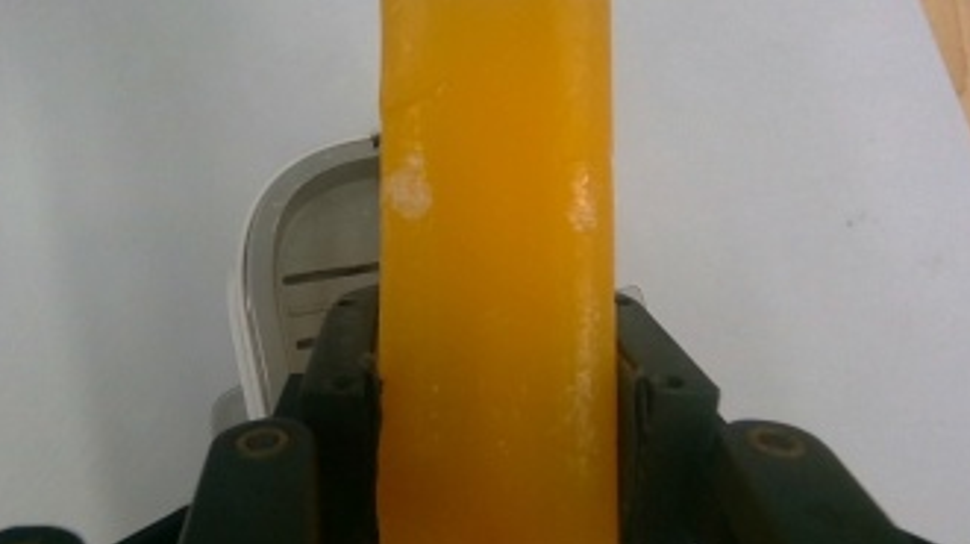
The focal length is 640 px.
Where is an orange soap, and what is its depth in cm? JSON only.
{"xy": [498, 336], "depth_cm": 7.8}
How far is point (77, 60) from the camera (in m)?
0.209
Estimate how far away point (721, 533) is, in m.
0.070
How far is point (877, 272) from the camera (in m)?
0.210
